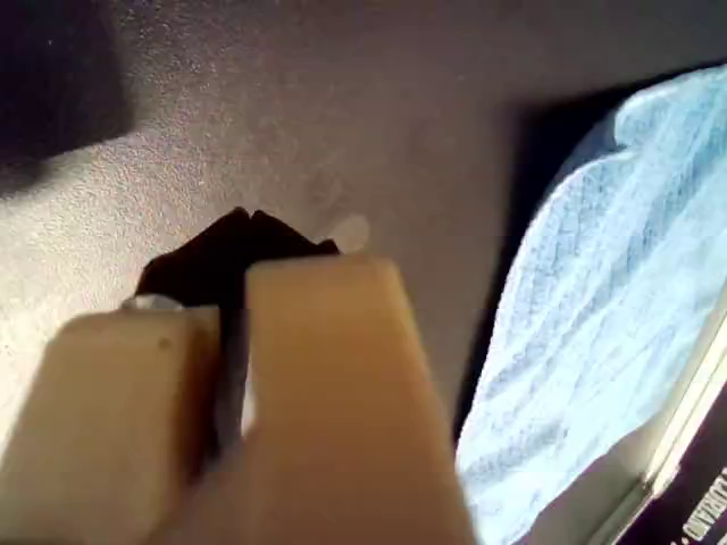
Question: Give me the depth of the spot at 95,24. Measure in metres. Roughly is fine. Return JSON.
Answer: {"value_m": 0.08}

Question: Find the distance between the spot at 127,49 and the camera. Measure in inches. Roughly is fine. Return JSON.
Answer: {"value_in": 3}

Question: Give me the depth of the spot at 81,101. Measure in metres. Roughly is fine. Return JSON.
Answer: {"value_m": 0.09}

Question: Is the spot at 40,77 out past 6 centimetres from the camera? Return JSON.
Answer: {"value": true}

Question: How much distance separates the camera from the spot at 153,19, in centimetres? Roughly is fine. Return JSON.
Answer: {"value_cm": 9}

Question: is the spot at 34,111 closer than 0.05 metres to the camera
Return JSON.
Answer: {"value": false}

